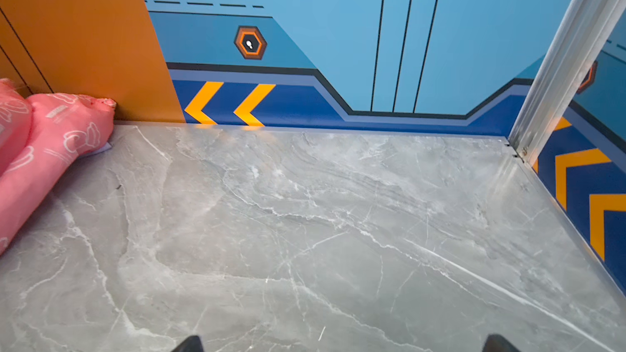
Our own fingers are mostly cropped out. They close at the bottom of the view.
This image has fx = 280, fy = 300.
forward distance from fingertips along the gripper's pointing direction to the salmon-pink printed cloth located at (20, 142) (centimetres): 23.8
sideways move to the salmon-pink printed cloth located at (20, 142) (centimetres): 35.0 left
